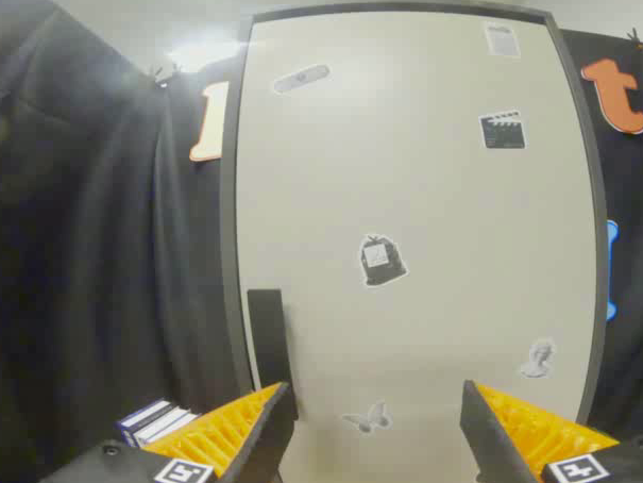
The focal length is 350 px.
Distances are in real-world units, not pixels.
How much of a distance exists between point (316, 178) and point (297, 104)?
0.091m

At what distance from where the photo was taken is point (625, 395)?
0.629m

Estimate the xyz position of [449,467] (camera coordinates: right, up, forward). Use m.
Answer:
(0.124, -0.283, 0.283)

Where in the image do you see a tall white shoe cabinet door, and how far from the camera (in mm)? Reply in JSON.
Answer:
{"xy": [419, 278], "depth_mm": 297}

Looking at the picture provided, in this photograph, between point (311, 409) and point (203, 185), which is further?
point (203, 185)

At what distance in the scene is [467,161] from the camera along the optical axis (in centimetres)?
29.2

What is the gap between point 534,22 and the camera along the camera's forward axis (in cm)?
28.1

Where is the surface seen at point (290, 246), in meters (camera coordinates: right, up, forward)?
(-0.028, -0.005, 0.316)

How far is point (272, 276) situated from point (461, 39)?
1.132ft

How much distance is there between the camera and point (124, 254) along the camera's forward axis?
845mm

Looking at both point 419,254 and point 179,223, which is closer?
point 419,254

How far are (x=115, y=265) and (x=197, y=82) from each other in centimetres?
73.3

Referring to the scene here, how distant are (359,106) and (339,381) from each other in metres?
0.300

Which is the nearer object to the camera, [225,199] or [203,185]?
[225,199]

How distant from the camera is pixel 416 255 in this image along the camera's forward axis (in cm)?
29.8

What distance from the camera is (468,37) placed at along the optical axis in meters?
0.295

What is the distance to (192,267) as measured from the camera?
906mm

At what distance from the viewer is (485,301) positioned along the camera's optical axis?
0.286 meters
